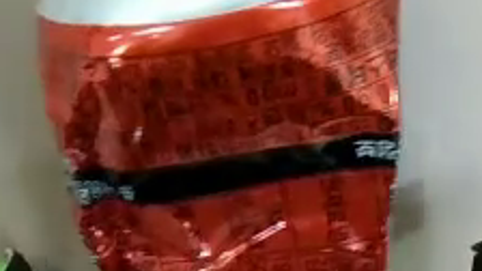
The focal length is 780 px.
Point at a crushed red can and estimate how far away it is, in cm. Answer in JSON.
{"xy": [235, 117], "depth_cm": 10.0}
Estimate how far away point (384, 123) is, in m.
0.105
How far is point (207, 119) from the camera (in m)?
0.100
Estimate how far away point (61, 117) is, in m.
0.103
